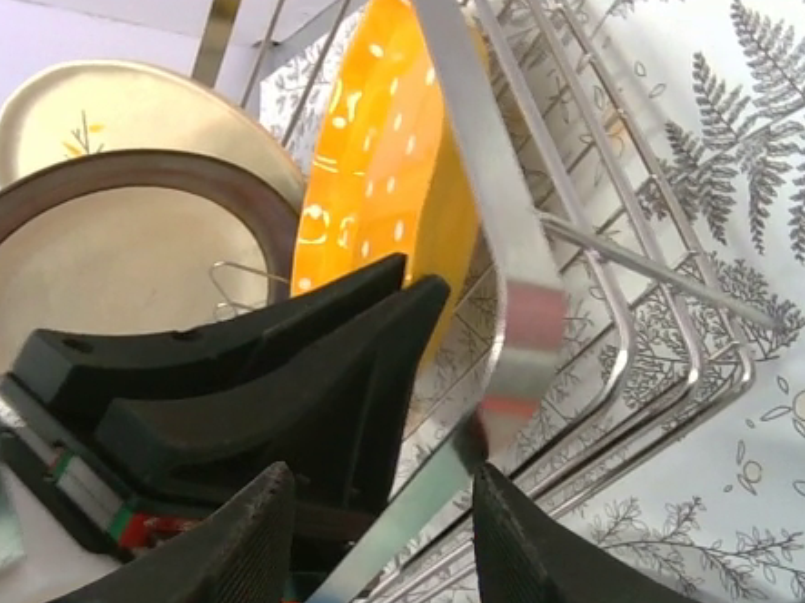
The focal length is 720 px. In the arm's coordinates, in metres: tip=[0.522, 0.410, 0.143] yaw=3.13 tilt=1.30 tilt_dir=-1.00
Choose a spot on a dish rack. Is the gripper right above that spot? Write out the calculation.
Dish rack: at (598, 342)
Where the gripper would land: (759, 466)
Gap right in the picture ~ -0.061 m
Gap up in the picture ~ 0.042 m
Picture right, in the arm's axes = (cos(yaw), sin(yaw)) = (cos(3.13), sin(3.13)) = (-1.000, 0.012)
Picture up, in the arm's axes = (-sin(yaw), cos(yaw)) = (-0.012, -1.000)
Move = gap right * picture right + gap up * picture up = -0.061 * (-1.000, 0.012) + 0.042 * (-0.012, -1.000) = (0.060, -0.043) m
New position = tip + move = (0.522, 0.410) + (0.060, -0.043) = (0.582, 0.367) m
Length of the move = sqrt(0.060**2 + (-0.043)**2) = 0.074 m
Lined up (within 0.02 m)? 0.074 >= 0.02, so no
